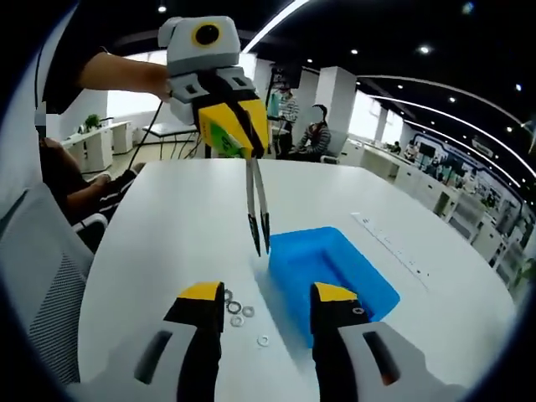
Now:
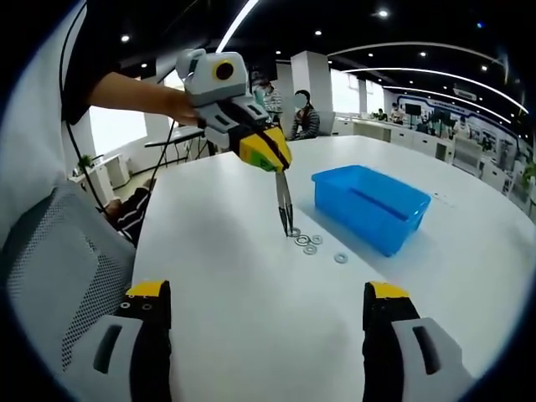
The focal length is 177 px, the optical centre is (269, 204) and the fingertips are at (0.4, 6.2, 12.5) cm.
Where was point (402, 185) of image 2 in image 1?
[374, 271]
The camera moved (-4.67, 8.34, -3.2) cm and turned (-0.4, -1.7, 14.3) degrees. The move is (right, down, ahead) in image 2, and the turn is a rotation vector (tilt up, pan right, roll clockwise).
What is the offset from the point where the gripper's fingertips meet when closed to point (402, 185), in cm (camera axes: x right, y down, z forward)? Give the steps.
Match in image 1: (374, 271)
Lens distortion: too large to triangulate
Estimated depth ≈ 22.5 cm
Right of the camera ≈ 21.5 cm
Down from the camera ≈ -3.1 cm
Offset = (right, down, depth) - fingertips = (21.5, -3.1, 22.5) - (0.4, 6.2, 12.5) = (21.1, -9.3, 10.0) cm
Is that point where the fingertips would close? no
